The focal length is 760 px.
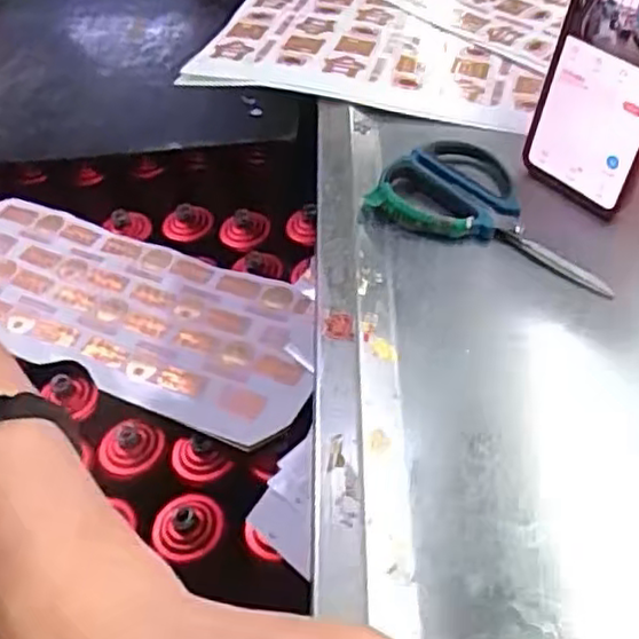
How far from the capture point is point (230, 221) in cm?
112.9

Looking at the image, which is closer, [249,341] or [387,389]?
[387,389]

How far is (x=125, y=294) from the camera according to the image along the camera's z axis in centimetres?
102.8

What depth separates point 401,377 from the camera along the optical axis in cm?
40.4

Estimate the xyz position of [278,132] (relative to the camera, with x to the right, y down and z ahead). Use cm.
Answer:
(-6.5, -30.2, 121.6)

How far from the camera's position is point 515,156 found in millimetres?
529

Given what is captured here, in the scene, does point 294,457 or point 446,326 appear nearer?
point 446,326

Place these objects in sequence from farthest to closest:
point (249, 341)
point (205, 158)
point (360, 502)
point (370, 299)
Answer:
point (205, 158)
point (249, 341)
point (370, 299)
point (360, 502)

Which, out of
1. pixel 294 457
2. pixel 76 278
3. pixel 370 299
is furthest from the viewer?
pixel 76 278

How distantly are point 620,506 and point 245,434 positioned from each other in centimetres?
55.8

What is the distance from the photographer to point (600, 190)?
475 millimetres

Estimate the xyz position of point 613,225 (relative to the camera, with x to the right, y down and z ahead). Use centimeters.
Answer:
(18.8, -6.0, 47.6)

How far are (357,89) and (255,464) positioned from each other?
43.8 centimetres

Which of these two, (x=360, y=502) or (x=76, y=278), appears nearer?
(x=360, y=502)

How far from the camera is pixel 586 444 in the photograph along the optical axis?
371 mm

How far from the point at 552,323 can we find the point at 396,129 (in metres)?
0.205

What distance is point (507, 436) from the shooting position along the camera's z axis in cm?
37.5

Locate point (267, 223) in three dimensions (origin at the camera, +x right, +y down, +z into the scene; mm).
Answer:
(-76, -141, 1120)

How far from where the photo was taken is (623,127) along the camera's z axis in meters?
0.447

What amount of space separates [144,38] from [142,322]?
0.750 m

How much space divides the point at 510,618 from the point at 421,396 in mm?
115

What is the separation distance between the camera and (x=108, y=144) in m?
1.247

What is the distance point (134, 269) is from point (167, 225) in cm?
12.2
